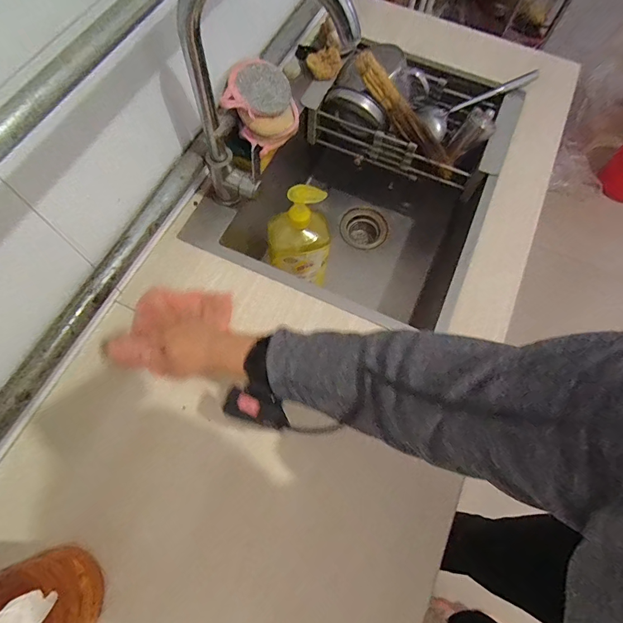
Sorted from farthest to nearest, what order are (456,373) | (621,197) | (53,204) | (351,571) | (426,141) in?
(621,197)
(426,141)
(351,571)
(53,204)
(456,373)

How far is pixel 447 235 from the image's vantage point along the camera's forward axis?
2.509 ft

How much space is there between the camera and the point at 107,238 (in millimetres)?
492

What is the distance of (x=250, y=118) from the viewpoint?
22.76 inches

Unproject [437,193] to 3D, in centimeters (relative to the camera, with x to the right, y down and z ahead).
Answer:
(28.8, -27.0, 85.8)

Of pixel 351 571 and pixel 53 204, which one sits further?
pixel 351 571

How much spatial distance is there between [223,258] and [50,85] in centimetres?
32.8

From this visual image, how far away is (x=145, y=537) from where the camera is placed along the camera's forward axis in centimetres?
45.6

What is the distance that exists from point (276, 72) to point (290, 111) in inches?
2.99

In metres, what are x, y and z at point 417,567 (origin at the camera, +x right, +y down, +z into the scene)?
(0.127, 0.307, 0.450)

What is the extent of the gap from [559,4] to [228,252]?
1788 millimetres

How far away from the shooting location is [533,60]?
0.745 meters

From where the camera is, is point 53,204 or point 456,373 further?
point 53,204

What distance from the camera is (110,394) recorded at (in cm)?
50.6

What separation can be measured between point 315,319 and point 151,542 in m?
0.351

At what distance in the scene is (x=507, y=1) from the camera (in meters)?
1.396

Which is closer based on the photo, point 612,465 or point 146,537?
point 612,465

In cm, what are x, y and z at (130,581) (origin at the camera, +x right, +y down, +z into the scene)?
(-21.1, 31.5, 43.8)

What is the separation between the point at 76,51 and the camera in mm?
289

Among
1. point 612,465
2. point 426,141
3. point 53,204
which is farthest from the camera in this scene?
point 426,141

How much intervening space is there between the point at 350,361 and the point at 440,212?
0.669 metres

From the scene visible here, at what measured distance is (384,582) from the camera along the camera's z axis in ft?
1.451

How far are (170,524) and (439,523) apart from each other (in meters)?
0.334
